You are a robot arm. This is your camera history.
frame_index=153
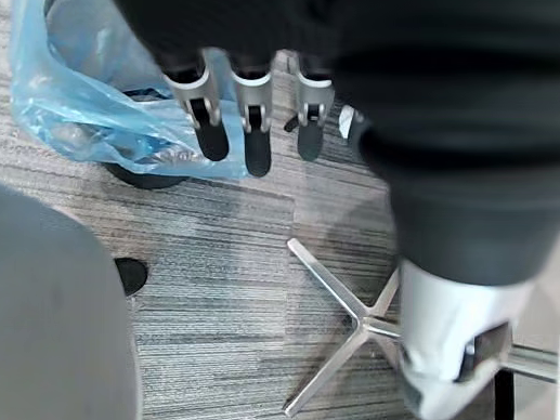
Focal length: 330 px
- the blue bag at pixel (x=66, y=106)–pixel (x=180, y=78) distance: 0.169 m
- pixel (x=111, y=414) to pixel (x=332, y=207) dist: 0.579 m
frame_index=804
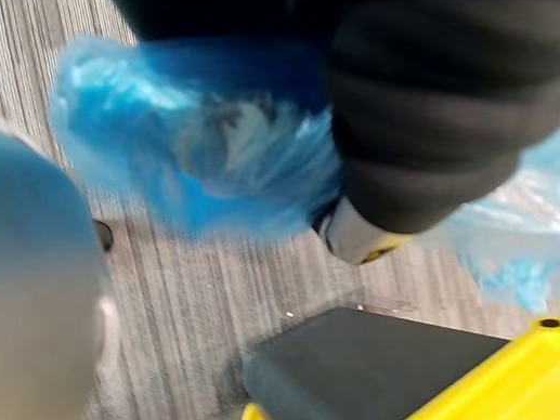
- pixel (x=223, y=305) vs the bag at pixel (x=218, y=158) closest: the bag at pixel (x=218, y=158)
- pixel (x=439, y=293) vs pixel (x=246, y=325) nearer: pixel (x=246, y=325)
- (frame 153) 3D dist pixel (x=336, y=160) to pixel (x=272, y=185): 0.166 m
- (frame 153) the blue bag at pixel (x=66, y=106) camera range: 0.230 m
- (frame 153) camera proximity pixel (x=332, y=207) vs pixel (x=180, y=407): pixel (x=180, y=407)
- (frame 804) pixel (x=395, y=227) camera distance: 0.075 m
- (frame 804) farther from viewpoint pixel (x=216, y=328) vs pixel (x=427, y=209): pixel (x=216, y=328)
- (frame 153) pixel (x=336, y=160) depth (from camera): 0.712 m
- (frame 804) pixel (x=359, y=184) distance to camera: 0.068 m
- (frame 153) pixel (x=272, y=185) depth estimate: 0.644 m
